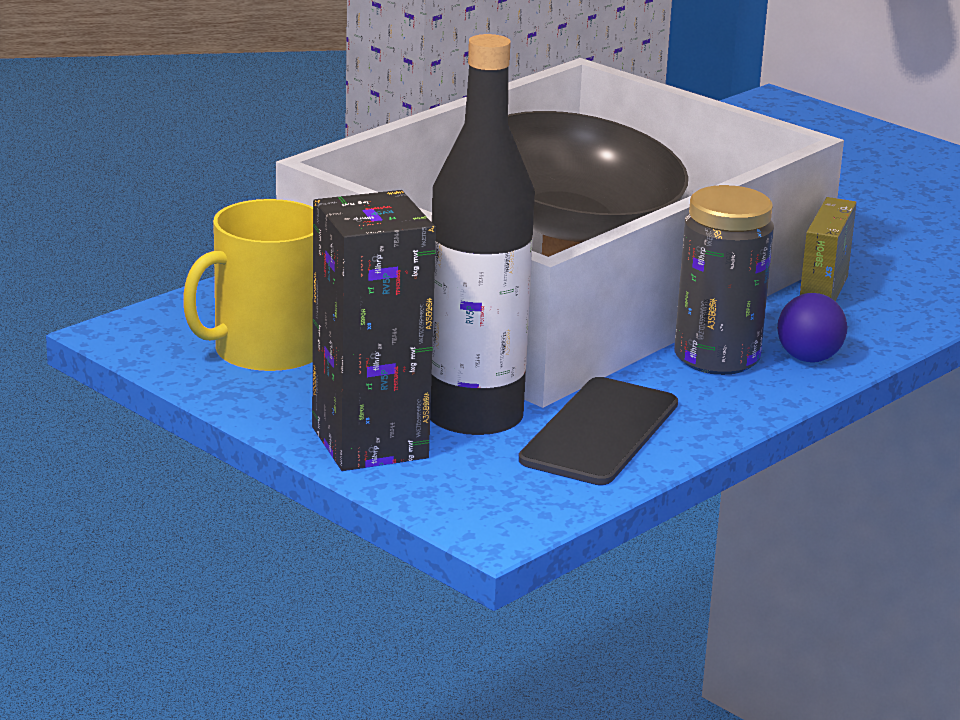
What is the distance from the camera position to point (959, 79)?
233.1cm

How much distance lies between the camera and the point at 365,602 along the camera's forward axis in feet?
9.973

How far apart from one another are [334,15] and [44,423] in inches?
72.20

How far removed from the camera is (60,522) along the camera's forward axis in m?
3.197

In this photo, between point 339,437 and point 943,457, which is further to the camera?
point 943,457

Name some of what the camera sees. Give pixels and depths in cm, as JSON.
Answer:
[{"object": "phone", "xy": [598, 431], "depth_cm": 174.1}, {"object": "bottle", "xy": [482, 259], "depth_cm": 168.2}]

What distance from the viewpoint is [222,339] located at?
1840 millimetres

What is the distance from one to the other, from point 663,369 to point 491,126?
0.301m

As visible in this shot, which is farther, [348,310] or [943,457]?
[943,457]

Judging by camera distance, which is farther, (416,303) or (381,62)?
(381,62)

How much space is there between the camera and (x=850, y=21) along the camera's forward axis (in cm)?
240.5

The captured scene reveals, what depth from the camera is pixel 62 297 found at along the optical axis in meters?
3.865

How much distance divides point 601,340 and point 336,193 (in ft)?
0.825

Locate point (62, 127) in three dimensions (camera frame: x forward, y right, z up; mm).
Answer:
(4588, -836, 466)

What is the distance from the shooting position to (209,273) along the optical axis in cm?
397.5

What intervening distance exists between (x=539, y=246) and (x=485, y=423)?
14.31 inches

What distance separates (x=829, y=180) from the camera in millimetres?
2014

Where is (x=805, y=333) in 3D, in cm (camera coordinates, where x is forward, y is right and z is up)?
(184.9, 26.3, 2.1)
